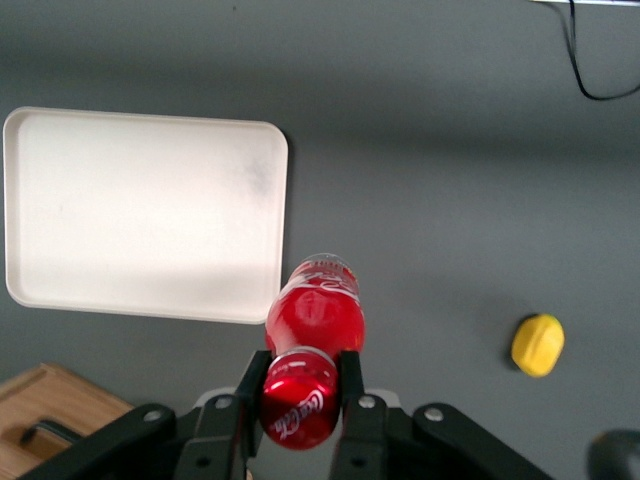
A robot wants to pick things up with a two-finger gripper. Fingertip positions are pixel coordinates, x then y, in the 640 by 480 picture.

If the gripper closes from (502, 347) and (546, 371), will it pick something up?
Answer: Yes

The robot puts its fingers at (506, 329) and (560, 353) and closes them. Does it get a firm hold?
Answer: Yes

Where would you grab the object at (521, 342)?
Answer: [[519, 370], [552, 313]]

